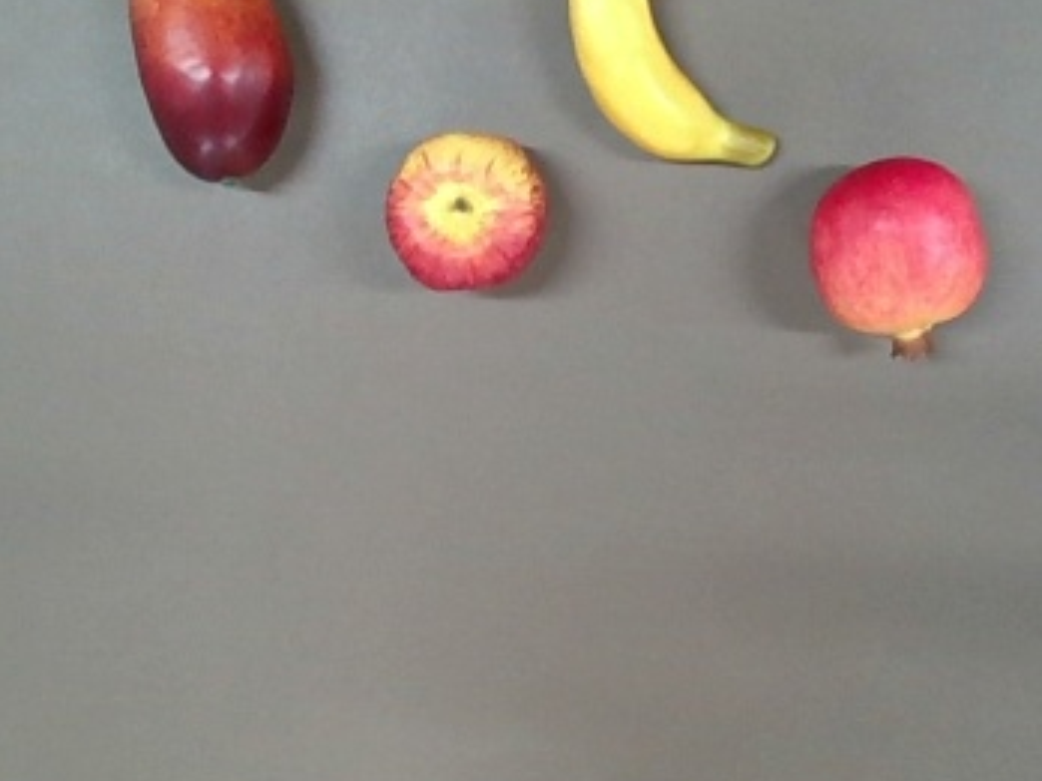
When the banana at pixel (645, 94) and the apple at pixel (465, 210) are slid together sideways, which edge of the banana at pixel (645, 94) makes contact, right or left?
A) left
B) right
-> A
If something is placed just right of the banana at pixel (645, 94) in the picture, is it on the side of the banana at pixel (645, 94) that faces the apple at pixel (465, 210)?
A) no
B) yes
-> A
